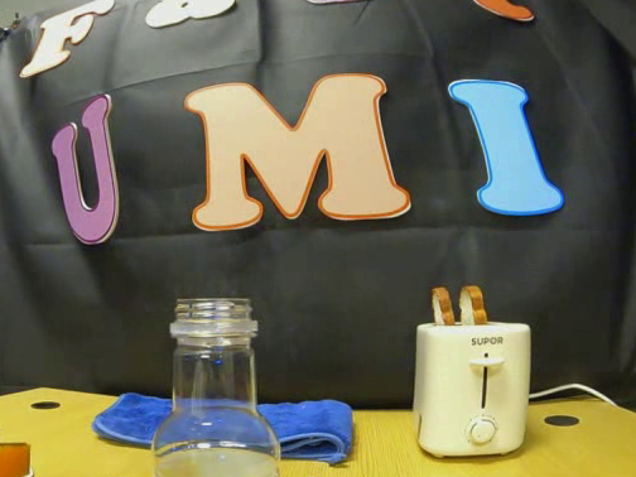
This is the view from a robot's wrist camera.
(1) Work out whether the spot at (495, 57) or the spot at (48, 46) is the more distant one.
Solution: Ranking the spot at (495, 57) and the spot at (48, 46) by depth, the farther comes out as the spot at (48, 46).
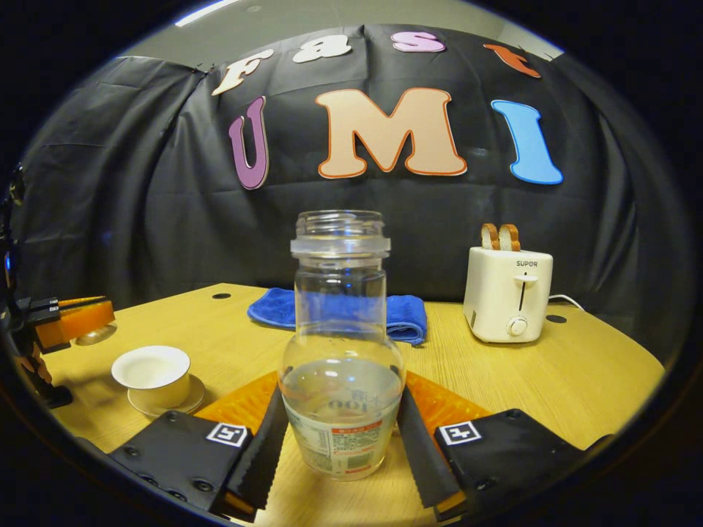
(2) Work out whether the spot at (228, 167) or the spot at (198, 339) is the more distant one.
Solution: Ranking the spot at (228, 167) and the spot at (198, 339) by depth, the farther comes out as the spot at (228, 167).
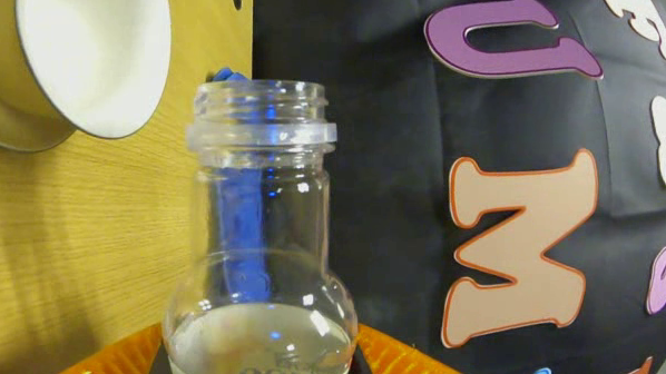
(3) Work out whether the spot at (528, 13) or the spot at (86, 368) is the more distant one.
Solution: Ranking the spot at (528, 13) and the spot at (86, 368) by depth, the farther comes out as the spot at (528, 13).
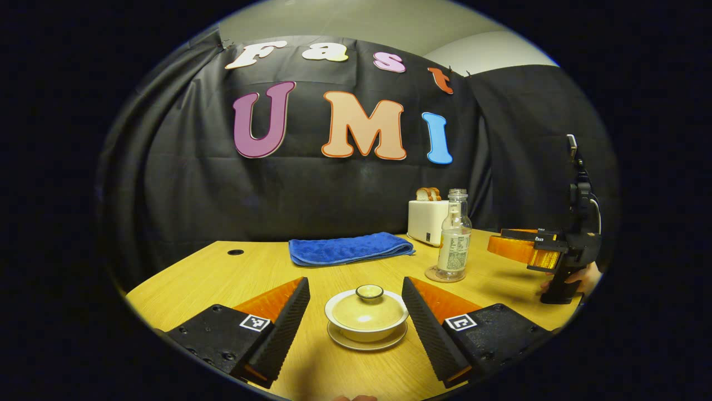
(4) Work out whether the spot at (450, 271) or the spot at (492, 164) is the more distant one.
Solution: Ranking the spot at (450, 271) and the spot at (492, 164) by depth, the farther comes out as the spot at (492, 164).
